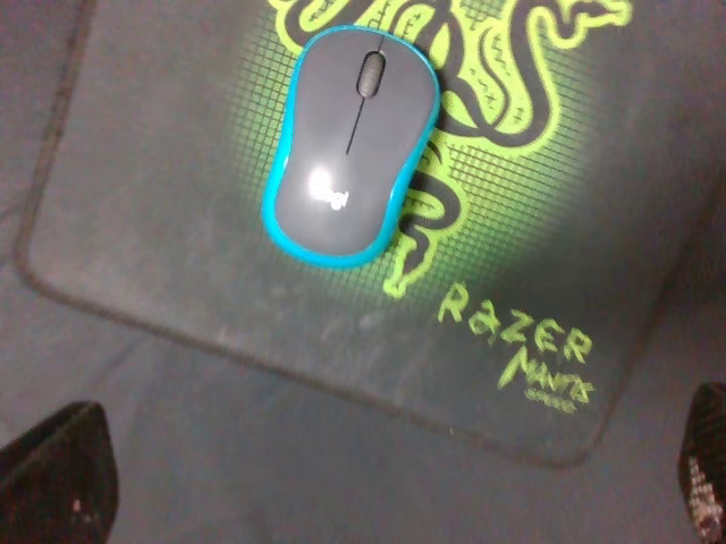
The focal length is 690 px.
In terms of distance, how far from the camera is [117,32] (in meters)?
0.255

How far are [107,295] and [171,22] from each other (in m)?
0.109

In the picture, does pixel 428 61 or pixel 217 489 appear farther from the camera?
pixel 217 489

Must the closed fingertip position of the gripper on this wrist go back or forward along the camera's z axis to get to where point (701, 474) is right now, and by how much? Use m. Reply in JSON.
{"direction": "back", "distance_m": 0.030}

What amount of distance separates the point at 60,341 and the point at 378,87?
16.5 centimetres

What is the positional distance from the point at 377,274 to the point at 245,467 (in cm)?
10.3

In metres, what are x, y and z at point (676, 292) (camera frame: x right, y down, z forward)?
(0.130, 0.007, 0.292)

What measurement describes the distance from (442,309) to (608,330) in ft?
0.235

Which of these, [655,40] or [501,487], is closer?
[655,40]

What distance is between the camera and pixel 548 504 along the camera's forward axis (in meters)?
0.311

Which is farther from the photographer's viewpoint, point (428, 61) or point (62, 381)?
point (62, 381)

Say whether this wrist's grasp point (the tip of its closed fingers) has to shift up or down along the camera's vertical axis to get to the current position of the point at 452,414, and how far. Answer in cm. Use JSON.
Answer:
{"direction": "down", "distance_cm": 3.0}

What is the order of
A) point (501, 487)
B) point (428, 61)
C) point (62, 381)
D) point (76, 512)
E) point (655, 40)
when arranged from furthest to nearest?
point (501, 487) → point (62, 381) → point (655, 40) → point (428, 61) → point (76, 512)

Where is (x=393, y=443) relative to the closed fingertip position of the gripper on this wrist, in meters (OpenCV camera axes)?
(0.007, 0.043, 0.177)

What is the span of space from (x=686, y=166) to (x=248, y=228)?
0.177m

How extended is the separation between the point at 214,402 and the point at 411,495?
3.77 inches

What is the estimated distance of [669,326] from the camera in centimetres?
29.6

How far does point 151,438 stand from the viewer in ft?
0.342

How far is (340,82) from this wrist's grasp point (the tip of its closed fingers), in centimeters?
14.3

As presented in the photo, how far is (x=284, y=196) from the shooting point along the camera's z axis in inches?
9.31

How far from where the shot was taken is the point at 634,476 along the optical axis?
111mm

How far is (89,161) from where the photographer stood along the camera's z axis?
0.872 feet

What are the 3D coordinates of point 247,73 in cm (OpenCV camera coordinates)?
(-4.5, -7.6, 26.0)

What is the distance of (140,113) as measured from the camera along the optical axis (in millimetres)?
262

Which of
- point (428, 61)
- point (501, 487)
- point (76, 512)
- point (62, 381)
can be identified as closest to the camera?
point (76, 512)

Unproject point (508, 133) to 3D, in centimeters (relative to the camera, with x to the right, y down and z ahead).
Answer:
(5.5, -5.6, 27.0)

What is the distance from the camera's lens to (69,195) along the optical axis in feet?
0.881
